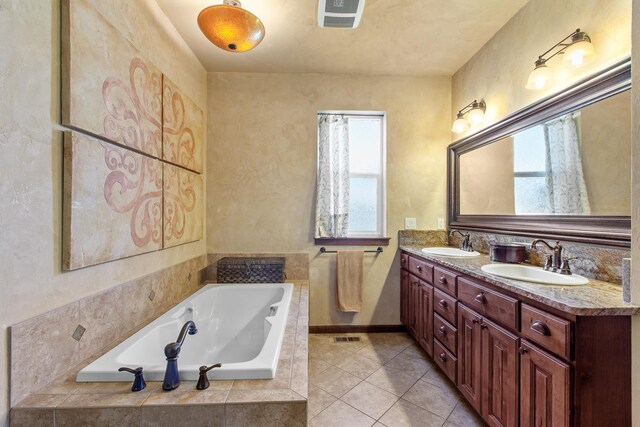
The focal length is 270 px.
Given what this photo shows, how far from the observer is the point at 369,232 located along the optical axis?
288 cm

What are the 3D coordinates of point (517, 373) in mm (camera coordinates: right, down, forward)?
(925, 749, 1273)

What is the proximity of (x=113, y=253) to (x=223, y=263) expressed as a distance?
1.14 metres

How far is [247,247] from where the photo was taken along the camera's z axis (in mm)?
2730

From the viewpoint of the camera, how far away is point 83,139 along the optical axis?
1205 mm

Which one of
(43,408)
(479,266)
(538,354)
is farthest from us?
(479,266)

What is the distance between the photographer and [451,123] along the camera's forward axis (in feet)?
9.30

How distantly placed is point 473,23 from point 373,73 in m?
0.93

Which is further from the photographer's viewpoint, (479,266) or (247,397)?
(479,266)

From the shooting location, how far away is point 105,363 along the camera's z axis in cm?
114

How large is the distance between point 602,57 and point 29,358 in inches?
112

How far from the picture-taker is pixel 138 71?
159 centimetres

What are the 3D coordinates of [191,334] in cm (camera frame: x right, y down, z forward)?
(-81, 76, 171)

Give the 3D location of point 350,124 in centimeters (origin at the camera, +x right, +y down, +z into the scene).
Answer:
(33, -95, 290)

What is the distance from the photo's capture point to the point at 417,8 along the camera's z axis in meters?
1.88

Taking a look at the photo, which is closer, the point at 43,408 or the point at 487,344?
the point at 43,408

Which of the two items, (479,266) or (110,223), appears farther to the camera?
(479,266)

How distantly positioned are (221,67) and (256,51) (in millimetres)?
476

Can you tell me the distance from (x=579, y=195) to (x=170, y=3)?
109 inches

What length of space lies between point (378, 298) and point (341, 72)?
232 centimetres

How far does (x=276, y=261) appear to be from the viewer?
98.7 inches

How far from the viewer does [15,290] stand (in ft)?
3.14

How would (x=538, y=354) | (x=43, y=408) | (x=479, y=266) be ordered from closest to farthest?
(x=43, y=408), (x=538, y=354), (x=479, y=266)
